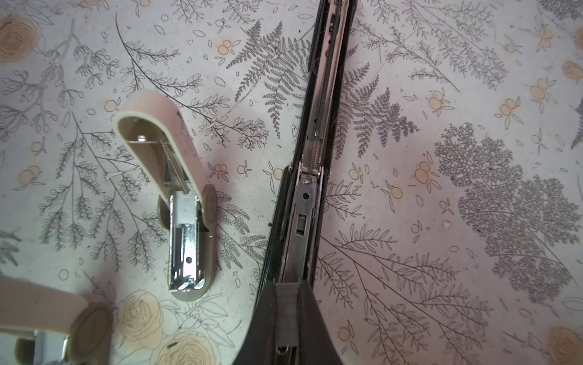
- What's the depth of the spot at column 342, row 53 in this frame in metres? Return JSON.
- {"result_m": 0.142}
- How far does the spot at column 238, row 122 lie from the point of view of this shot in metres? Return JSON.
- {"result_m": 0.156}
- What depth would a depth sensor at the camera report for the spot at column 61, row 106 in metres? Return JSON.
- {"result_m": 0.151}
